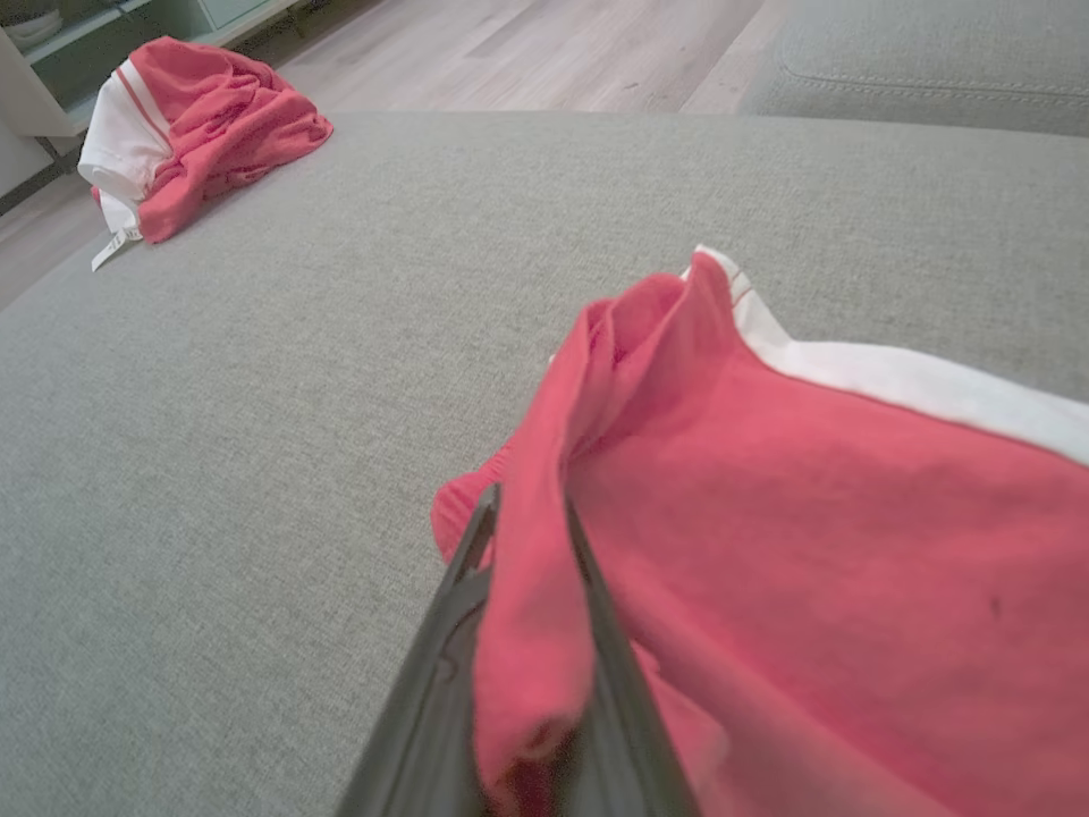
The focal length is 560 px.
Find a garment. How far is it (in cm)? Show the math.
Pixel: (204, 120)
Endpoints: (136, 49), (224, 193)
Apparent size = sqrt((224 - 136)**2 + (193 - 49)**2) = 169 px
Physical size ~ 11.8 cm
Distance from the camera = focal length * physical size / apparent size = 560 * 11.8 / 169 = 39.1 cm
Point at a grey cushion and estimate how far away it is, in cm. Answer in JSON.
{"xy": [134, 552], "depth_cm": 22.1}
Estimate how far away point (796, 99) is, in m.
0.424
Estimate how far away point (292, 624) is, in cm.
18.3
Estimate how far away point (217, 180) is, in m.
0.396
